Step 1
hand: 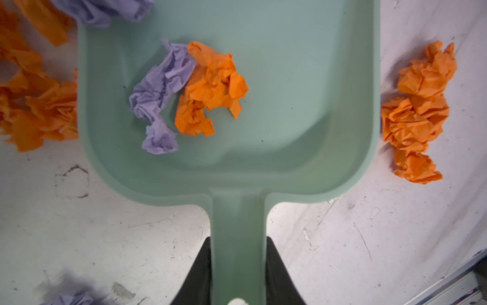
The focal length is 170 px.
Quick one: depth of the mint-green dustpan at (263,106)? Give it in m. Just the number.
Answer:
0.108
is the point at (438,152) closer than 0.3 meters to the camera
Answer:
Yes.
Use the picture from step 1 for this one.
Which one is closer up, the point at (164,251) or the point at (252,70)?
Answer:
point at (252,70)
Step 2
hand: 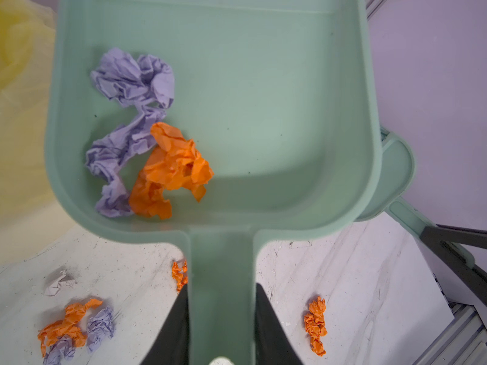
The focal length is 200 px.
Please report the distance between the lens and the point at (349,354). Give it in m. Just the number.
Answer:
0.412
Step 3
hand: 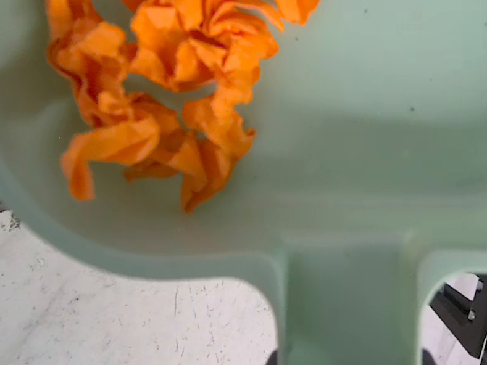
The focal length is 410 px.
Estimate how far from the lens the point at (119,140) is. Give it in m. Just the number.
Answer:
0.099
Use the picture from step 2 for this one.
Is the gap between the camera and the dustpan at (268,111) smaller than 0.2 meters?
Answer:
Yes.
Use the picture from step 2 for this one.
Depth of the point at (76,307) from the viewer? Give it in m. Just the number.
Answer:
0.265
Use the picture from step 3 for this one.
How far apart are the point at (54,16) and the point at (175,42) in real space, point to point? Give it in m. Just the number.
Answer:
0.024
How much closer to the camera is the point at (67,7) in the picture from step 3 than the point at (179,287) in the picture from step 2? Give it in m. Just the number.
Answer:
0.231
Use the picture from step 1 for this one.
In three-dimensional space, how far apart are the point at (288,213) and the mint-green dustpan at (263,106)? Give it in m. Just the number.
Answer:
0.078
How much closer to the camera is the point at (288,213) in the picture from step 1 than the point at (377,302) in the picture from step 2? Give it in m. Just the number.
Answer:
0.336
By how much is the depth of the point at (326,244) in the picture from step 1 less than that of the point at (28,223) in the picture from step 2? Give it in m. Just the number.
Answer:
0.032
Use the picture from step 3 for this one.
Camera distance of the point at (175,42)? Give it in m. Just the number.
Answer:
0.095
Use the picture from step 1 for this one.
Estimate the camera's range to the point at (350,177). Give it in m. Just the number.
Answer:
0.081
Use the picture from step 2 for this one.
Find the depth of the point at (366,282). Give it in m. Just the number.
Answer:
0.471
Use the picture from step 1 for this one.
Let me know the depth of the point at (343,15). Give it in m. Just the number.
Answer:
0.102
